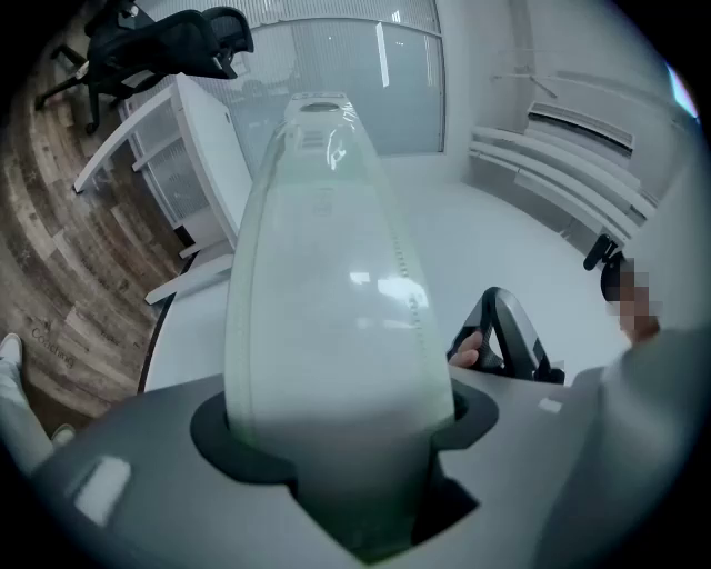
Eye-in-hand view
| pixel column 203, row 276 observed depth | 68.1 cm |
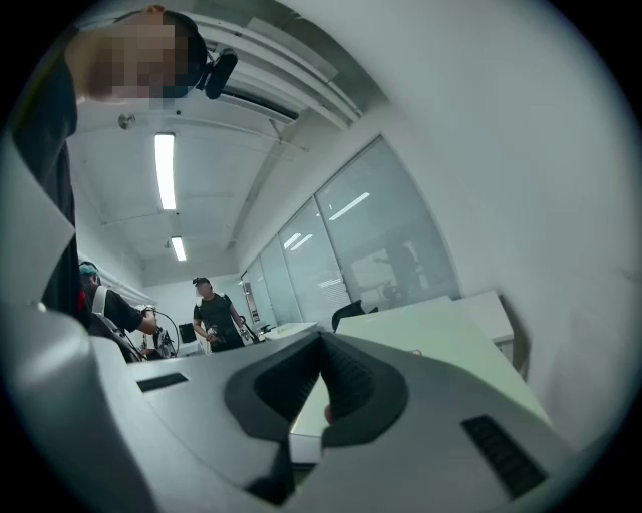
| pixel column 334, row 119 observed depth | 120.8 cm |
